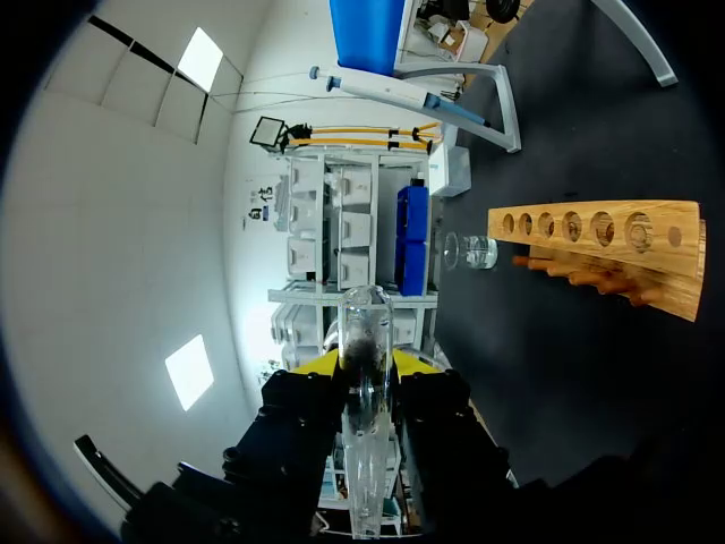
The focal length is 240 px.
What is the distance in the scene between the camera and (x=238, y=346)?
8.482 ft

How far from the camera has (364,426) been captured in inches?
4.27

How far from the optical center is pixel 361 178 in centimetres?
170.7

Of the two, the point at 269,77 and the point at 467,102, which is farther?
the point at 269,77

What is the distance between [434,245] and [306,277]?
1.24m

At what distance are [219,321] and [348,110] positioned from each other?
107.09 inches

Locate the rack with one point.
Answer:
[588, 244]

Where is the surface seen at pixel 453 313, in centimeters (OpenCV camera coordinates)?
(22.3, 12.5, 58.1)

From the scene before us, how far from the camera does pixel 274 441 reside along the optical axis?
6.3cm

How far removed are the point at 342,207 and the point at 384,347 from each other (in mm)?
1731

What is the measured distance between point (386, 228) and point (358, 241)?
0.67 meters

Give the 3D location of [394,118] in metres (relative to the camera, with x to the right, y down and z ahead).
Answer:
(0.283, -1.515, 2.131)

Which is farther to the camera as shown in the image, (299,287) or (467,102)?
(299,287)

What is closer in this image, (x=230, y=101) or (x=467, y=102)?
(x=467, y=102)

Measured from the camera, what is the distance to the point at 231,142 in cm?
218.2

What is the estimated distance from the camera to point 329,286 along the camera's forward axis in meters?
2.13

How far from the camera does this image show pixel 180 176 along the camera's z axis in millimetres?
1534

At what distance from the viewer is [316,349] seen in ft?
6.73
